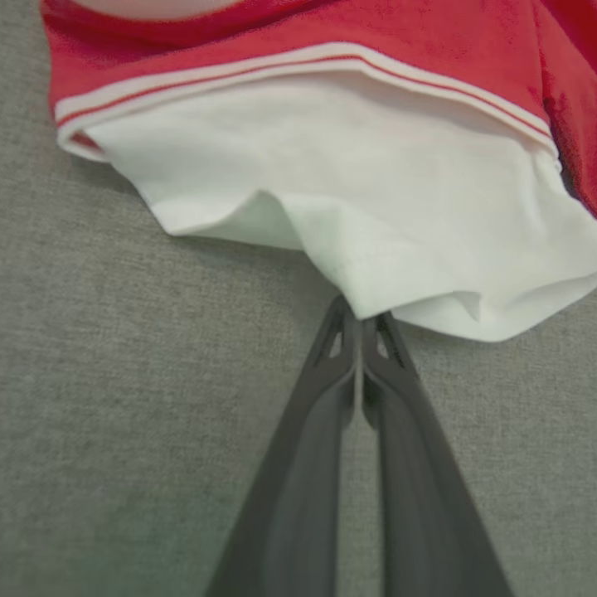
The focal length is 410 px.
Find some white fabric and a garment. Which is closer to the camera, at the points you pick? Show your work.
White fabric: at (330, 164), depth ≈ 12.2 cm
Garment: at (532, 65), depth ≈ 15.1 cm
Depths: 12.2 < 15.1
Closer: white fabric
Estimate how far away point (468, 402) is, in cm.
13.6
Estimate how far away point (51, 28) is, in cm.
11.3
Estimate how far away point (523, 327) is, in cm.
13.4
